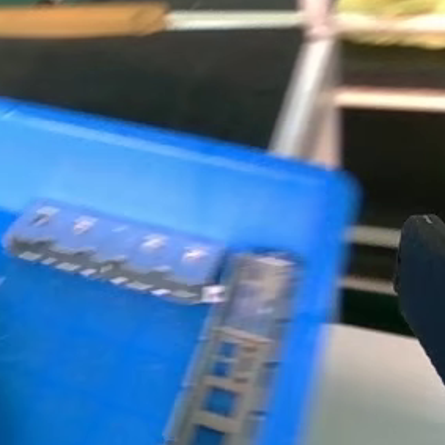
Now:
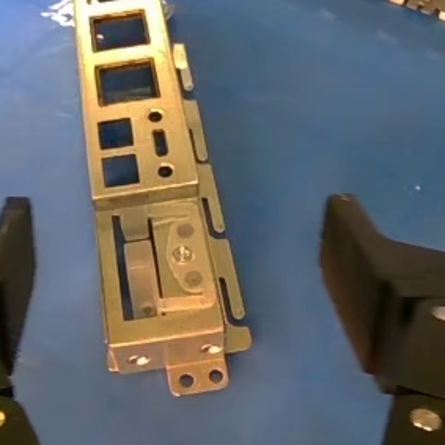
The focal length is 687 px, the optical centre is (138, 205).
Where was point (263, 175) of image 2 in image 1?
[11, 408]
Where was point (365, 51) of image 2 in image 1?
[71, 310]
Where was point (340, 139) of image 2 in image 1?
[57, 374]
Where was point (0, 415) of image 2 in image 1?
on the gripper
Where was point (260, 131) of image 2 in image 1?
[7, 378]
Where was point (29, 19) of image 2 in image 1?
out of view
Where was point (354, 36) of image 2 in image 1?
[64, 301]
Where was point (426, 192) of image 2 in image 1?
[110, 399]
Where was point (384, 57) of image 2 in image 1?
[82, 313]
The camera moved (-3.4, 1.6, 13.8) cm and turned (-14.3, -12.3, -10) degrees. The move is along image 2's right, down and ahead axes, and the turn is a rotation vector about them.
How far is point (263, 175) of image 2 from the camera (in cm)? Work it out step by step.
In image 1: (11, 408)
Lens distortion: small
With the camera's turn undone = (11, 408) rotated by (14.3, 12.3, 10) degrees = (145, 218)
Disparity in x = 145 - 263 = -118 px
Pixels from centre = 145 - 138 = 7 px
Depth = (focal length * move right - pixels from centre * move ahead) / disparity = (687 * (-3.4) - 7 * 13.8) / (-118) = (-2335.8 - 96.6) / (-118) = -2432.4 / (-118) = 20.6 cm
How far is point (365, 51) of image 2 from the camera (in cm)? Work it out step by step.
In image 1: (71, 310)
Lens distortion: small
With the camera's turn undone = (71, 310) rotated by (14.3, 12.3, 10) degrees = (217, 138)
Disparity in x = 217 - 365 = -148 px
Pixels from centre = 217 - 138 = 79 px
Depth = (focal length * move right - pixels from centre * move ahead) / disparity = (687 * (-3.4) - 79 * 13.8) / (-148) = (-2335.8 - 1090.2) / (-148) = -3426 / (-148) = 23.1 cm
